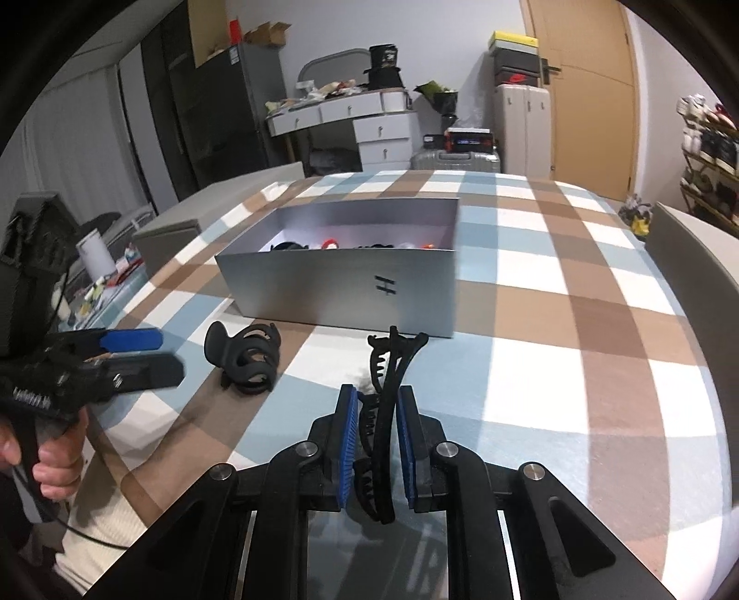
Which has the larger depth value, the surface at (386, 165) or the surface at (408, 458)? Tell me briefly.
The surface at (386, 165), it's more distant.
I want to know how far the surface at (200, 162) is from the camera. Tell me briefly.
I'd say 1.823 m.
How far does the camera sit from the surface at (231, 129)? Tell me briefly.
Roughly 1.546 m.
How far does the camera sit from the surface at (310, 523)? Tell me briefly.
Estimated at 0.107 m.
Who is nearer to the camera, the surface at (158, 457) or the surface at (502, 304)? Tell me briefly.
That would be the surface at (158, 457).
